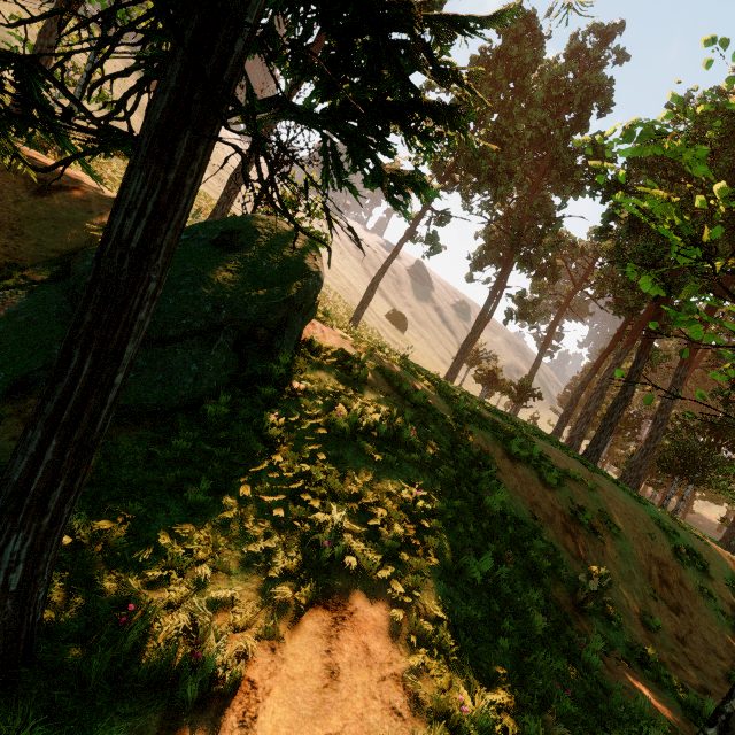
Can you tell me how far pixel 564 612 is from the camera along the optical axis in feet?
23.2

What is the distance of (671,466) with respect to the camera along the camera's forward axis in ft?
81.1

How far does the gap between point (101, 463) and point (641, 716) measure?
808 centimetres

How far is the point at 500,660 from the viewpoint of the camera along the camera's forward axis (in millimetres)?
4238

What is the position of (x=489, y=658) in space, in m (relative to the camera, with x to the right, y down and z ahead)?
(1.39, 3.31, 4.18)

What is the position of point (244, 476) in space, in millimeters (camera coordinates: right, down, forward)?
(-1779, 1564, 5297)

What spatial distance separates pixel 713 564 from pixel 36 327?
20.8 m

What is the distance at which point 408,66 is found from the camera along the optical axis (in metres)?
4.66

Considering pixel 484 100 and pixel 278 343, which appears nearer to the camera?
pixel 484 100

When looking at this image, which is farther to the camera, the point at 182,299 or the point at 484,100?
the point at 182,299

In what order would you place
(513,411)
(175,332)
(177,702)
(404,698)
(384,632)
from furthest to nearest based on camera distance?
(513,411), (175,332), (384,632), (404,698), (177,702)

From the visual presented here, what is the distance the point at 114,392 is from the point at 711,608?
17.0m

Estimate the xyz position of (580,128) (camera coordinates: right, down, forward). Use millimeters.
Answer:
(17146, -19272, 29578)

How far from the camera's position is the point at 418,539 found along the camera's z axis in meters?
5.23

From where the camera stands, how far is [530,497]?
32.3 feet

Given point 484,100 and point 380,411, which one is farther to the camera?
point 380,411

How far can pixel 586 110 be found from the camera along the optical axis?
28438 mm

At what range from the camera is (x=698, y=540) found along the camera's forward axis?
14.1m

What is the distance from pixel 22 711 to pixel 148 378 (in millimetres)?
4088

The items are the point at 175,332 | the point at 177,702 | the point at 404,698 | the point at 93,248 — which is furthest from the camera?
the point at 93,248

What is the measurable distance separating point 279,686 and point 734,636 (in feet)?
49.1

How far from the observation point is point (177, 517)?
4.52m

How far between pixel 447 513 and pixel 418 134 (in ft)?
17.6
